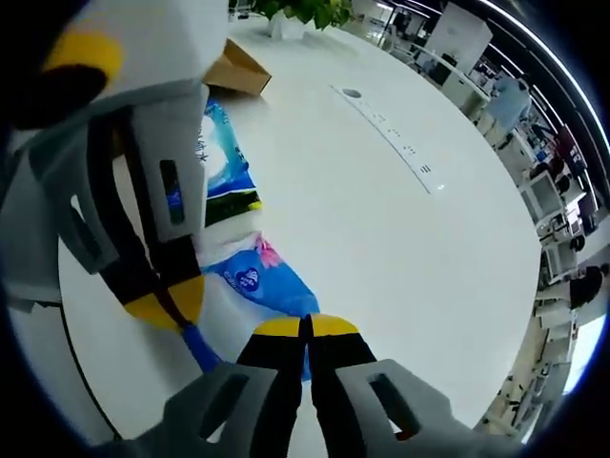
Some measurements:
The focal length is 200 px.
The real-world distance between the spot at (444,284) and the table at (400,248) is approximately 8.5 cm.
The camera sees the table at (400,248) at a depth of 21.3 cm.
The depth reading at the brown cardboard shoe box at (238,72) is 20.5 cm.
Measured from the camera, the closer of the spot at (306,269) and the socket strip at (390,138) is the spot at (306,269).
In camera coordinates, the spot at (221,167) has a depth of 17.0 cm.
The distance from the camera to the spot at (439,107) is 45.1 cm.
